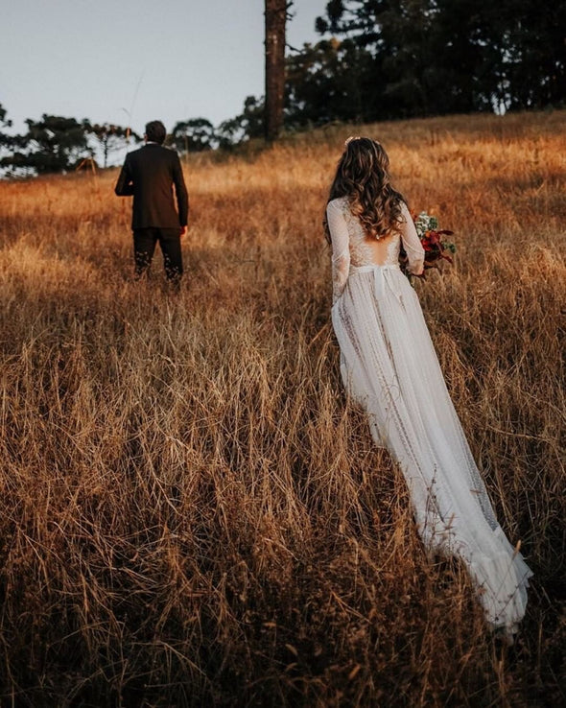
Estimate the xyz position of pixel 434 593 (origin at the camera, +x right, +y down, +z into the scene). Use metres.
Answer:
(0.58, 0.93, 2.23)

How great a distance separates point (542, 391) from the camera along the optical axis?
349cm

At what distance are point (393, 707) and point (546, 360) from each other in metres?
2.65

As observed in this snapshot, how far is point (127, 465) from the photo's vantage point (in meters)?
2.92

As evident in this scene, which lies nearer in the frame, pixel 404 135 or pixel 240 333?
pixel 240 333

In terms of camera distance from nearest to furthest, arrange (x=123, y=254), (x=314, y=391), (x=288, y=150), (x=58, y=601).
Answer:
(x=58, y=601) < (x=314, y=391) < (x=123, y=254) < (x=288, y=150)

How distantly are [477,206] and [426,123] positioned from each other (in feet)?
41.3

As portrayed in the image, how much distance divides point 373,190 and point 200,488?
186 centimetres

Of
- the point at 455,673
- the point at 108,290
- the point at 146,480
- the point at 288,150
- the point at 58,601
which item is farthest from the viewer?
the point at 288,150

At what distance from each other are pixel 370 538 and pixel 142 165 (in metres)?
5.23

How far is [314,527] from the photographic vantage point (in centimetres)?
270

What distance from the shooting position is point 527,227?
20.8ft

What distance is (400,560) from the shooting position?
2236 millimetres

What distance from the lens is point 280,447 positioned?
3.07 metres

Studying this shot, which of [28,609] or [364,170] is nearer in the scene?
[28,609]

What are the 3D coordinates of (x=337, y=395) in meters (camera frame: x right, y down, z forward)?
(0.32, 0.25, 3.45)

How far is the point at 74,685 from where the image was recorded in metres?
1.95

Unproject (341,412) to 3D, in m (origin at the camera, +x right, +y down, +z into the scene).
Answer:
(0.34, 0.34, 3.37)

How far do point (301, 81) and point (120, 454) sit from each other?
4566 cm

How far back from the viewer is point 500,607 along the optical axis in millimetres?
2205

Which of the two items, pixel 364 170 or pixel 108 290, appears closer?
pixel 364 170

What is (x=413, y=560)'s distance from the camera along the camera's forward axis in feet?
7.89

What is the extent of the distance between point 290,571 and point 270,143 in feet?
49.3
